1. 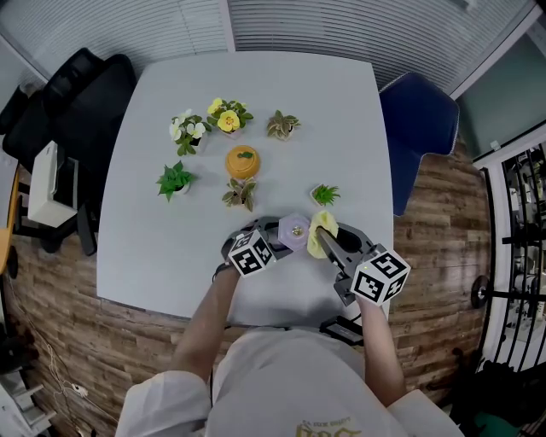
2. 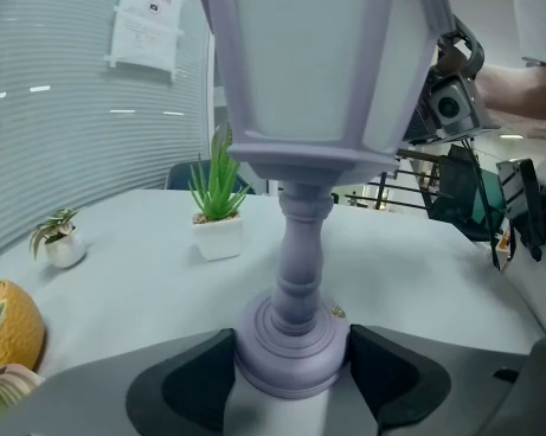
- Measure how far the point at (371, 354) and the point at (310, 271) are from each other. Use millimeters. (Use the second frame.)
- 49 mm
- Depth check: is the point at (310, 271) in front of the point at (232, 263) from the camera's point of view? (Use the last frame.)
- Yes
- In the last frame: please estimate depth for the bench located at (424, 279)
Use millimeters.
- 146 mm
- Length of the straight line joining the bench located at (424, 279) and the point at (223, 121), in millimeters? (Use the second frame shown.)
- 2047 mm
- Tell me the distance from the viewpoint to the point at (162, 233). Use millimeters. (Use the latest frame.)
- 261 mm
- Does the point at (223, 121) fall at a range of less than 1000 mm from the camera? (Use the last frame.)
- No
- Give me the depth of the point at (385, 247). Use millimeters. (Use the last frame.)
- 208 mm
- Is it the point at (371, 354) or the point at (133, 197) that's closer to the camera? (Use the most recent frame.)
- The point at (371, 354)
